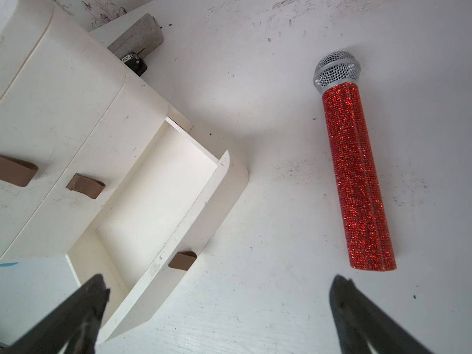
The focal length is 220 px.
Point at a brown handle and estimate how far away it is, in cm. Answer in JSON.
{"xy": [13, 170], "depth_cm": 20.4}
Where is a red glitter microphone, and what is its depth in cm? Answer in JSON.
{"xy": [371, 254], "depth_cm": 20.9}
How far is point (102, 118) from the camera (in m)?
0.242
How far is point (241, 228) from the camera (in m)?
0.301
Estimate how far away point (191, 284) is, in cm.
31.0
